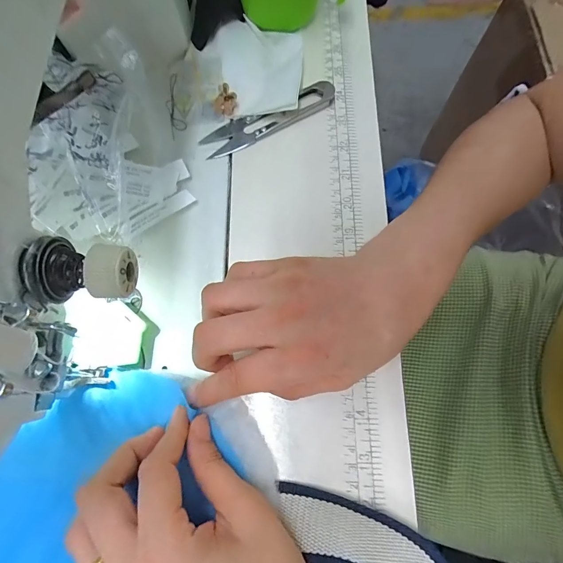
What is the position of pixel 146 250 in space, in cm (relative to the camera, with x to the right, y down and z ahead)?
(-10.1, -2.3, 25.7)

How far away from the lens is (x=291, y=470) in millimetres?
217

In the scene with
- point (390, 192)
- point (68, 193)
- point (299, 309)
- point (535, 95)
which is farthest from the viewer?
point (390, 192)

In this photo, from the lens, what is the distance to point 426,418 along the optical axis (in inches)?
17.73

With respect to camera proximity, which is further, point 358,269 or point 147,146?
point 147,146

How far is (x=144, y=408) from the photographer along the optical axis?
22.7 cm

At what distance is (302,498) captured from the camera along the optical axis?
0.677ft

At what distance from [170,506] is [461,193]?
0.911ft

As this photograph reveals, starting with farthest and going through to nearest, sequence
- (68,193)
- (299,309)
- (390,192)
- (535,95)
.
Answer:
(390,192) > (535,95) > (68,193) > (299,309)

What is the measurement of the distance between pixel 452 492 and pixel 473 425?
8.4 cm

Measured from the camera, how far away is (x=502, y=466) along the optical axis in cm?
41.0

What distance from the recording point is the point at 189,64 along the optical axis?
12.03 inches

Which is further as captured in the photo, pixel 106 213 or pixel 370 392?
pixel 106 213

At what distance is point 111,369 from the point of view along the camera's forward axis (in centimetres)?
23.2

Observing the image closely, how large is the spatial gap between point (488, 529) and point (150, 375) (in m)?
0.428

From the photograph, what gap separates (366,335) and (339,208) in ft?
0.374

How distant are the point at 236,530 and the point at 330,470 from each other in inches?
2.74

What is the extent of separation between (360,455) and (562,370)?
0.801 ft

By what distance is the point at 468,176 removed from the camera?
271 mm

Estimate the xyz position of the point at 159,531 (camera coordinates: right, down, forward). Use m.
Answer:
(-0.055, 0.112, 0.155)

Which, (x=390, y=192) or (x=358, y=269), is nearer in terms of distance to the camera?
(x=358, y=269)

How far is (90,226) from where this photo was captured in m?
0.257

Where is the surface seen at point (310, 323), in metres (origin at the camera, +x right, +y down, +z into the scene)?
(0.016, 0.023, 0.189)
